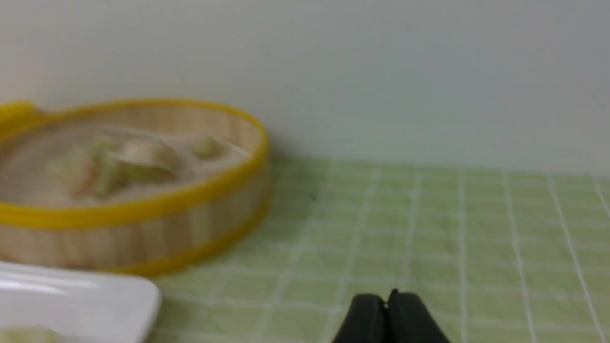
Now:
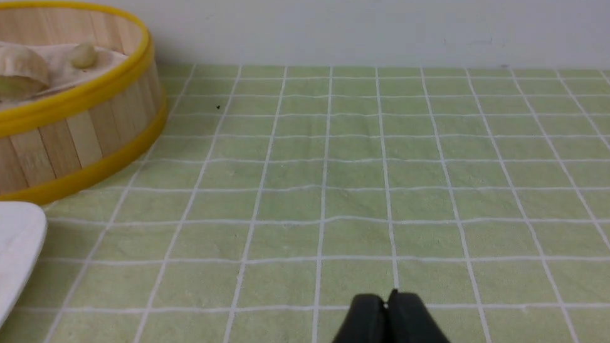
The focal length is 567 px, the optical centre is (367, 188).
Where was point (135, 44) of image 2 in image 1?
[253, 143]
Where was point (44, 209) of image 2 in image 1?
[158, 284]
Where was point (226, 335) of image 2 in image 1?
out of view
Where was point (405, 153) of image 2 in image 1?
[482, 255]
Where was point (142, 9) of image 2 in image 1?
[257, 109]
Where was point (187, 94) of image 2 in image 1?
[287, 185]
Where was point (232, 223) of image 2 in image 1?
[316, 309]
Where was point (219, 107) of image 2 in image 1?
[314, 198]
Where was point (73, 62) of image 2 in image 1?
[195, 153]
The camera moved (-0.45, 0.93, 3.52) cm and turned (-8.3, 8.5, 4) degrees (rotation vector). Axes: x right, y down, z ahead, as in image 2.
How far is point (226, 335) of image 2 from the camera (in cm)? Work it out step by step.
In image 1: out of view, so can't triangulate
Estimated depth ≈ 31.1 cm
